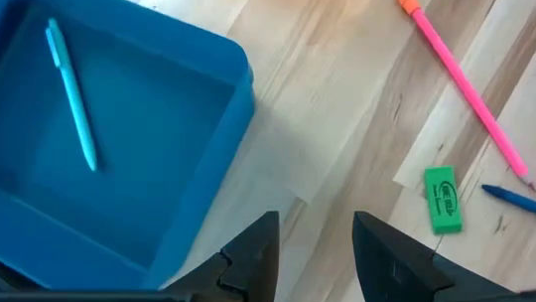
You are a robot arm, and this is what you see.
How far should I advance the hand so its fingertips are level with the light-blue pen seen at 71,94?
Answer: 0.177 meters
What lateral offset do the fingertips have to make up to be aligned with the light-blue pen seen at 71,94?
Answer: 0.196 meters to the left
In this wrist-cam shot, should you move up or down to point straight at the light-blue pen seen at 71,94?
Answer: up
